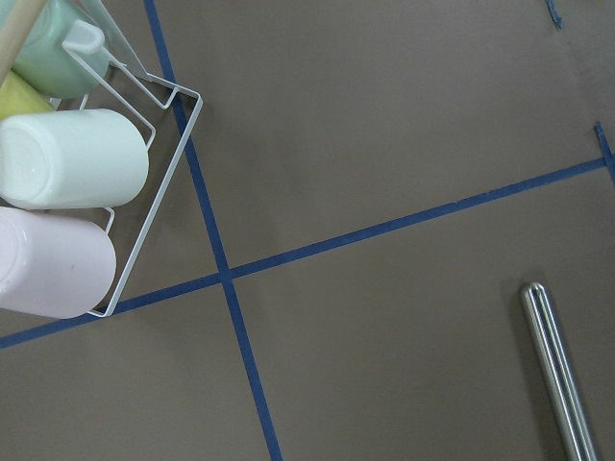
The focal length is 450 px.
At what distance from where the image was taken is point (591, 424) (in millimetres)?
417

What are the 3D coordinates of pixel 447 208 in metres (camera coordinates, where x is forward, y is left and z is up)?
(0.439, -0.137, 0.024)

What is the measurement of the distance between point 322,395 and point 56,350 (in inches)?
9.76

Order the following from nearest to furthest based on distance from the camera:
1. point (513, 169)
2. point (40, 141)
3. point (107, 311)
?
1. point (40, 141)
2. point (107, 311)
3. point (513, 169)

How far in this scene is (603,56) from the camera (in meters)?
0.464

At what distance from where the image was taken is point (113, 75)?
443 millimetres

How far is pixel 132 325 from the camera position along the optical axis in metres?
0.415

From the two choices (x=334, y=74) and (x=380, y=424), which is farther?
(x=334, y=74)

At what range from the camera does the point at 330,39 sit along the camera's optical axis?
0.456 meters

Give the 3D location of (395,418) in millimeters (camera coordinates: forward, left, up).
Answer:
(413, -81, -171)

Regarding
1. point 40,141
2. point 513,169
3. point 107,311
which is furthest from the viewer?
point 513,169

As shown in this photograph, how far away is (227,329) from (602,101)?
44.4 centimetres

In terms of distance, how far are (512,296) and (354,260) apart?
0.156m

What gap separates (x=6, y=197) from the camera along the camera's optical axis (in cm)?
27.6

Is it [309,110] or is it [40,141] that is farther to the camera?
[309,110]

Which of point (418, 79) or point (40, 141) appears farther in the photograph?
point (418, 79)

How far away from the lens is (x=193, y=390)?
1.344 ft

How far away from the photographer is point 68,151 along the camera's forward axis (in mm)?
278

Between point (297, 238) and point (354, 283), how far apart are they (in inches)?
2.73

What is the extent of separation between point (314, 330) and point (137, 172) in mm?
210

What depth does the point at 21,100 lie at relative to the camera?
299 mm

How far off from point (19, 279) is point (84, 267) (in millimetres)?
46

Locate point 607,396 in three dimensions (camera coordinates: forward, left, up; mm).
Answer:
(421, -284, -155)
